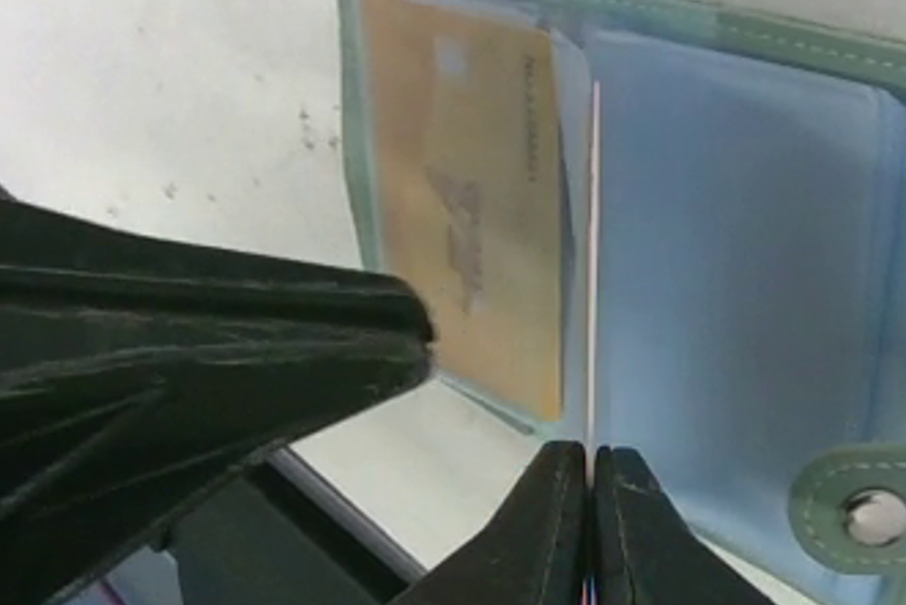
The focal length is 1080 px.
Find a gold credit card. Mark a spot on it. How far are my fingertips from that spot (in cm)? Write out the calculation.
Where the fingertips would meet: at (588, 466), depth ≈ 14.9 cm
Gold credit card: at (466, 121), depth ≈ 22.4 cm
Ahead = object depth - fingertip depth = 22.4 - 14.9 = 7.5 cm
Right of the fingertips ≈ -2.7 cm
Down from the fingertips ≈ -6.2 cm
Distance = √(ahead² + right² + down²) = √(7.5² + (-2.7)² + (-6.2)²) = 10.1 cm
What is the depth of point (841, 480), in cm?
15.2
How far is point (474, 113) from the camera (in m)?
0.22
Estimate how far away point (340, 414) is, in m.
0.17
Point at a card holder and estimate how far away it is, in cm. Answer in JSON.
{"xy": [830, 203], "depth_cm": 16.6}
